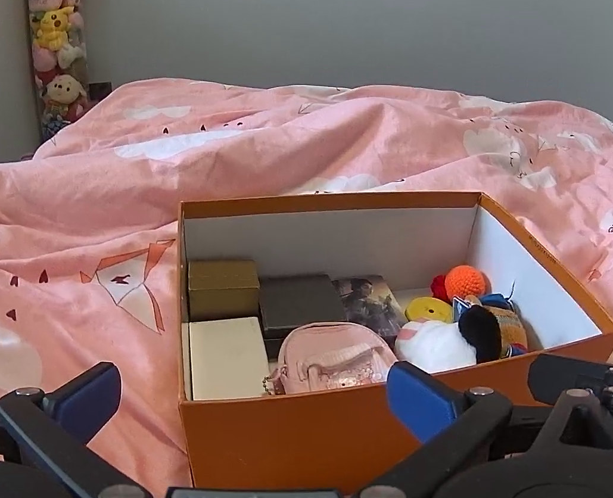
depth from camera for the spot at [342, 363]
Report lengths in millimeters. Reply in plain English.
Roughly 292 mm from the viewpoint.

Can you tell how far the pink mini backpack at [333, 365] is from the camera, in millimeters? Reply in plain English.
The depth is 290 mm.

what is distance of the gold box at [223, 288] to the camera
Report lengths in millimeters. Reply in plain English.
It's roughly 356 mm from the lens.

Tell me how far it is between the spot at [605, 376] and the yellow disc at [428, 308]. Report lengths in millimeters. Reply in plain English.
Somewhere around 290 mm.

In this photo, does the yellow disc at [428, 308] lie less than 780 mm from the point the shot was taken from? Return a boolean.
true

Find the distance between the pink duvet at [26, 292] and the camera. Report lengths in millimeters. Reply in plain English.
Around 344 mm.

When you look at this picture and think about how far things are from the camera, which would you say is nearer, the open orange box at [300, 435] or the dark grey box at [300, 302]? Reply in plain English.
The open orange box, by the look of it.

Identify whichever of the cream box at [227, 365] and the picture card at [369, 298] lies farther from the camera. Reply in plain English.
The picture card, it's more distant.

